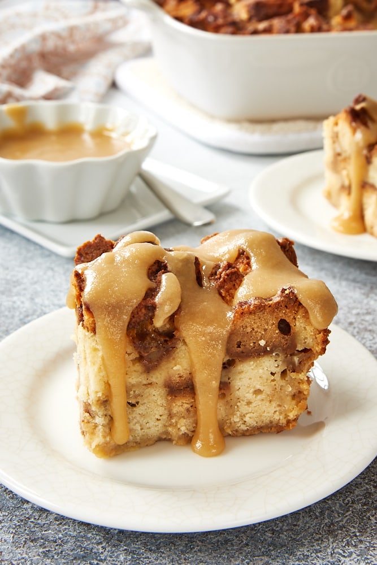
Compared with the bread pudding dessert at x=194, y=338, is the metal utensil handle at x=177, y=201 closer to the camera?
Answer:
no
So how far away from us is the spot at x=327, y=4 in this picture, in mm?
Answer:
661 mm
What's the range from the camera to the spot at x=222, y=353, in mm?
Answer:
370 mm
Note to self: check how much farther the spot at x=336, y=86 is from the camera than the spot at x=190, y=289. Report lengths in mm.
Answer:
261 mm
